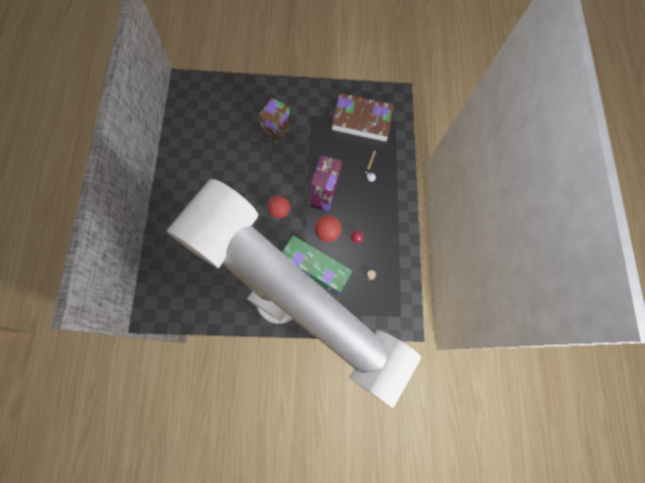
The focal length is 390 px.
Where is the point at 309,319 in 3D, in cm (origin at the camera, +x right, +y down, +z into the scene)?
(-2.3, 14.3, 71.0)

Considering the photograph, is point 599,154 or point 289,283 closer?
point 289,283

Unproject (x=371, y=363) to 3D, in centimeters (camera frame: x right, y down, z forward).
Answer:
(9.5, 23.8, 75.3)

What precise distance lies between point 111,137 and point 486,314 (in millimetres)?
1256

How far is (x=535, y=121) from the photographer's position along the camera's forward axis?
1077 millimetres

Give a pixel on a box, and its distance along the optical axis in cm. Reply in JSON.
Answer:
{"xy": [325, 183], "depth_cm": 111.9}

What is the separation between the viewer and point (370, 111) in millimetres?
1369

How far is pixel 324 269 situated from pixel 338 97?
664mm

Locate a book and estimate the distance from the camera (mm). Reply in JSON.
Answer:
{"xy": [363, 117], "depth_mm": 1360}

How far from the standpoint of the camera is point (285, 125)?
1309 mm

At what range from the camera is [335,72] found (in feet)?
7.157

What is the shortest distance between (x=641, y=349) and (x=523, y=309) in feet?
4.061

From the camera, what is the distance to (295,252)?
1.162 metres

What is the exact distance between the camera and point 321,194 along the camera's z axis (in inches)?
45.76

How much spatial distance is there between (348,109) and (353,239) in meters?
0.481

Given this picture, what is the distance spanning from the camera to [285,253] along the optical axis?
1.159 meters

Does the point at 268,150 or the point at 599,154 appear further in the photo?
the point at 268,150

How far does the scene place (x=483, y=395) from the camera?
1.736 metres

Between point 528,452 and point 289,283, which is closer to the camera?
point 289,283
